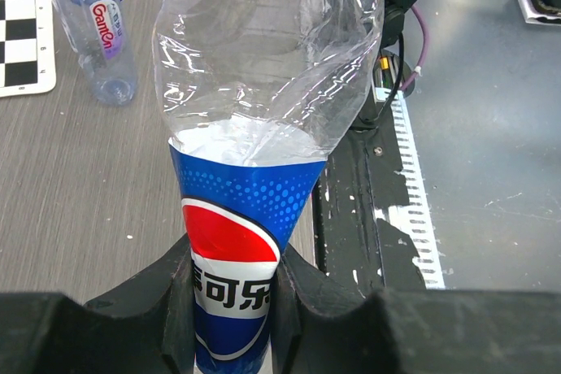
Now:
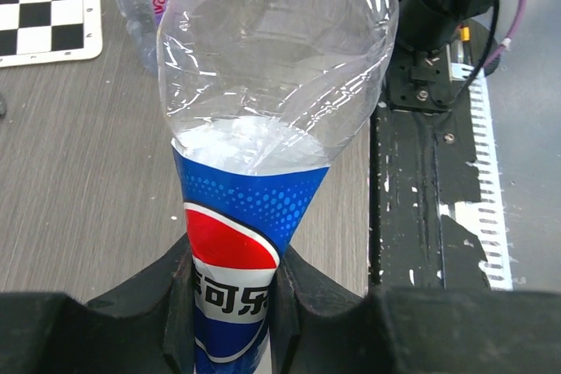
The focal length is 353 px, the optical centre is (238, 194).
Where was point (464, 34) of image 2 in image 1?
[384, 63]
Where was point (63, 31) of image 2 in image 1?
[16, 68]
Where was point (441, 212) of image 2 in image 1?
[376, 216]
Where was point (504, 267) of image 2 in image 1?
[434, 261]
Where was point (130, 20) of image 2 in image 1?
[82, 55]
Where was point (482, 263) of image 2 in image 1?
[415, 259]
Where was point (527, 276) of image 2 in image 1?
[454, 267]
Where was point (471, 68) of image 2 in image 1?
[390, 91]
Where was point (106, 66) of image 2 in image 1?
[60, 98]
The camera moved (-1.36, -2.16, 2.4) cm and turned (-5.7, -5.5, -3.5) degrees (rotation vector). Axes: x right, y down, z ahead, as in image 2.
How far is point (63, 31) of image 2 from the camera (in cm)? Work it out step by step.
Same point in image 1: (16, 68)
Lens distortion: small
Without the rotation = (16, 68) rotated by (5.7, 5.5, 3.5) degrees = (61, 22)
Disparity in y = 22 - 31 = -9 px, too small to triangulate
Depth: about 40.2 cm
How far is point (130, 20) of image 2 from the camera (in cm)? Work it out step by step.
Same point in image 1: (82, 55)
Lens distortion: small
Without the rotation = (82, 55) rotated by (5.7, 5.5, 3.5) degrees = (125, 10)
Disparity in y = 10 - 20 = -10 px
Pixels from centre = 10 - 194 = -184 px
Depth = (focal length * move down - pixels from centre * move ahead) / disparity = (353 * (-2.16) - (-184) * 2.4) / (-10) = (-762.48 - (-441.6)) / (-10) = -320.88 / (-10) = 32.1 cm
